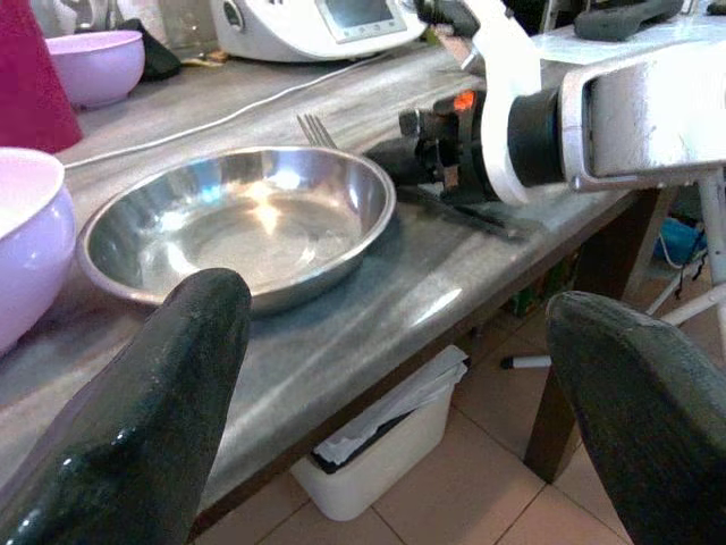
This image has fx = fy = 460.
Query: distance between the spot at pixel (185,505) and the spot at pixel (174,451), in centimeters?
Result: 1.2 cm
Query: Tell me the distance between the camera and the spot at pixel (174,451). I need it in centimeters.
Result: 6.4 cm
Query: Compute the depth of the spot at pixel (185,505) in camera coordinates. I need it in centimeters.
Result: 7.0 cm
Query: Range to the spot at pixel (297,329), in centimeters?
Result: 20.8 cm
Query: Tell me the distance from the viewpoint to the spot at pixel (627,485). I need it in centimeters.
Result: 7.3 cm
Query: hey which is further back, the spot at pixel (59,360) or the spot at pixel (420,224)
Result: the spot at pixel (420,224)
